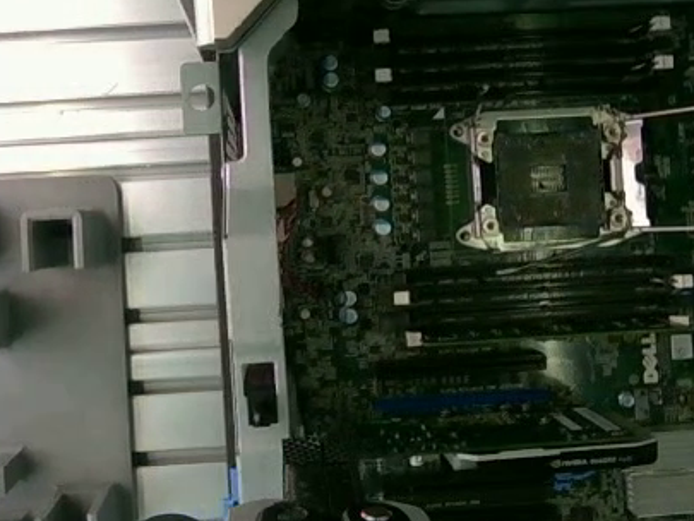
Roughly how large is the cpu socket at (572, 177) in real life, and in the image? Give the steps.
Real size ≈ 8.3 cm
Opposite edges: (474, 182), (633, 174)
Size in the image = √((633 - 474)² + (182 - 174)²) = 159 px
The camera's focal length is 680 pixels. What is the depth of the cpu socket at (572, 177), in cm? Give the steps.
Distance from the camera = focal length · real size / size in the image = 680 · 8.3 / 159 = 35.5 cm
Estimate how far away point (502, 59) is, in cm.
36.4
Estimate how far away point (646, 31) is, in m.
0.36
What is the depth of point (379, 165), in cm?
36.3
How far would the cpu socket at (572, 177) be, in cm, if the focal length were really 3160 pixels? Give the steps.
Distance from the camera = focal length · real size / size in the image = 3160 · 8.3 / 159 = 165.0 cm
